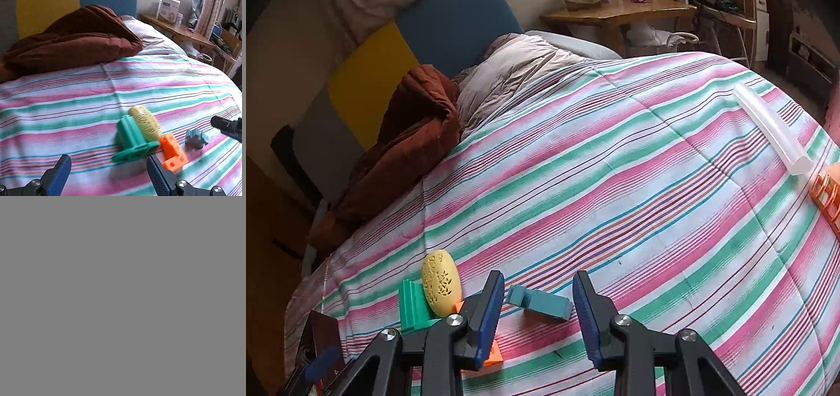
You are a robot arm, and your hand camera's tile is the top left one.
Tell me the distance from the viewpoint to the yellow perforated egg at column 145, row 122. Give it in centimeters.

20.6 centimeters.

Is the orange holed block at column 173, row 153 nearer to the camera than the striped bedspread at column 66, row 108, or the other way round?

The orange holed block.

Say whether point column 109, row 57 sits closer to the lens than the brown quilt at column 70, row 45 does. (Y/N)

N.

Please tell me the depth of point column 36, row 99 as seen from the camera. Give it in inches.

8.9 inches.

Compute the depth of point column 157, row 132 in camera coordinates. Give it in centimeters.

19.7 centimeters.

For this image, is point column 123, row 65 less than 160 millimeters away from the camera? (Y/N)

N.

